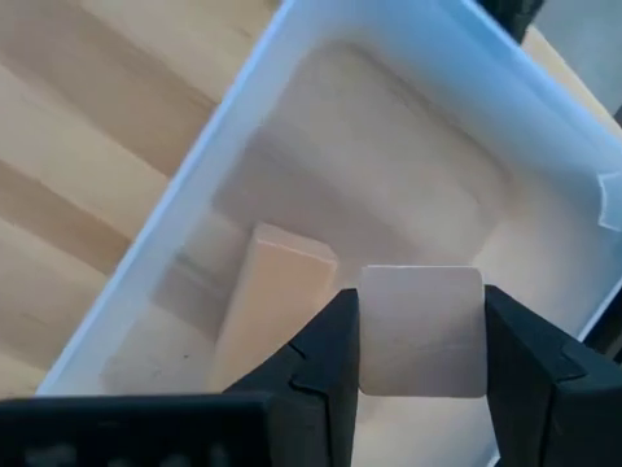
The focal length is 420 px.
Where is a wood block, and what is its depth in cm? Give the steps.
Pixel: (420, 300)
Edges: (423, 267), (423, 396)
Size in the image = 396 - 267 = 129 px
True size ≈ 2.7 cm
Depth = focal length · true size / size in the image = 420 · 2.7 / 129 = 8.8 cm
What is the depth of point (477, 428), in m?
0.217
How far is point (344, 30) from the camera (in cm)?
16.0
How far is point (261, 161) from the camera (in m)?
0.163
